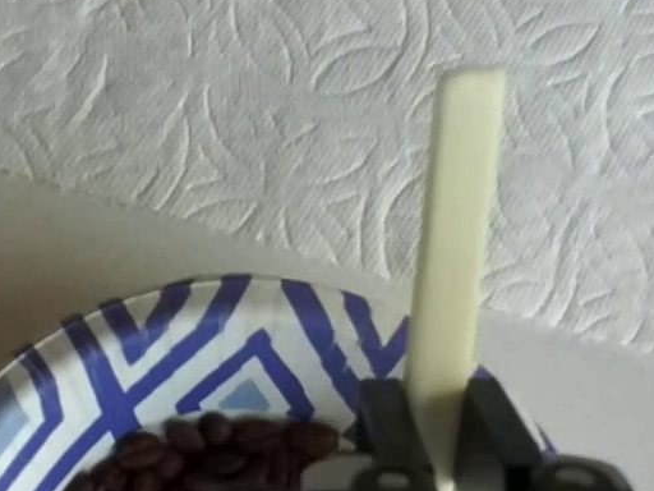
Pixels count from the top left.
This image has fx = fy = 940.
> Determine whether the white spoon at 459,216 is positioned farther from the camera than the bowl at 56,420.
no
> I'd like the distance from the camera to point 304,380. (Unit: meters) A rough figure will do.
0.21 meters
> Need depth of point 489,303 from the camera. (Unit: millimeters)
239 millimeters
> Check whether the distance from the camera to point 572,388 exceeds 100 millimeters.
yes
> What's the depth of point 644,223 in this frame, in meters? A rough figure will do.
0.25 meters
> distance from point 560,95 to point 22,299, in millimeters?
150 millimeters
